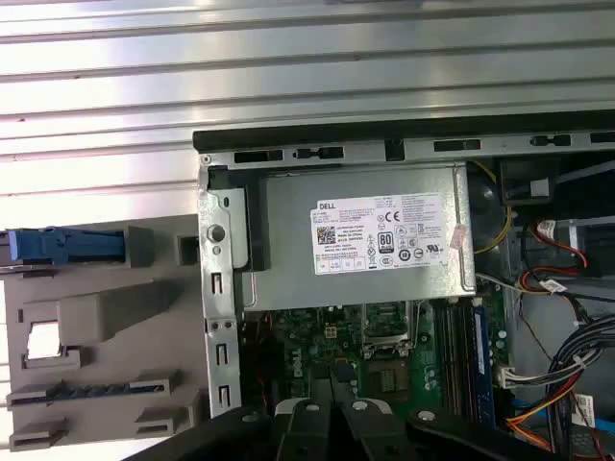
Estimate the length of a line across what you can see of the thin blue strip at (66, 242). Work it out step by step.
True span ≈ 2.3 cm
Endpoints: (66, 228), (66, 262)
Span in pixels = 262 - 228 = 34 px
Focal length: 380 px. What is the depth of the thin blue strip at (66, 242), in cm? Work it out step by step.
Distance from the camera = focal length * true span / span in pixels = 380 * 2.3 / 34 = 25.7 cm
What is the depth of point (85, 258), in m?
0.278
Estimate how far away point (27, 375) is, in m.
0.358
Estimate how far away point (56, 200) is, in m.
0.377
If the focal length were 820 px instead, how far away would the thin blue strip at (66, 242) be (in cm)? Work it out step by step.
Distance from the camera = focal length * true span / span in pixels = 820 * 2.3 / 34 = 55.5 cm
